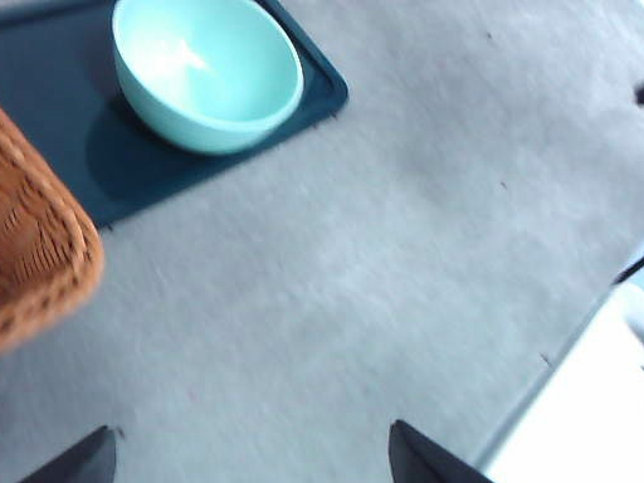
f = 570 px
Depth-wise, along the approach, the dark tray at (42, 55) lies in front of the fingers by 300 millimeters.
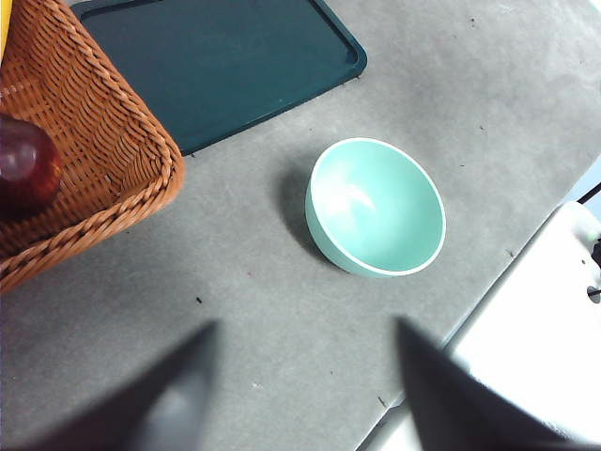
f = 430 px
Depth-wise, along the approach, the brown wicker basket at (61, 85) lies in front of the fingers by 216 millimeters.
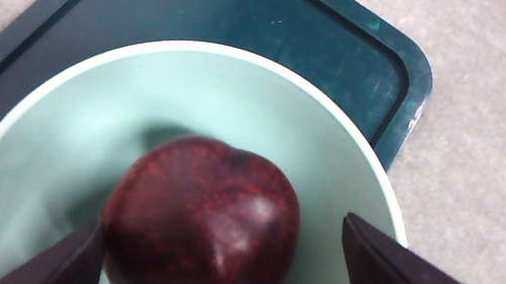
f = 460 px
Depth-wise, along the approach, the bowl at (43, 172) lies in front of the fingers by 23 millimeters.
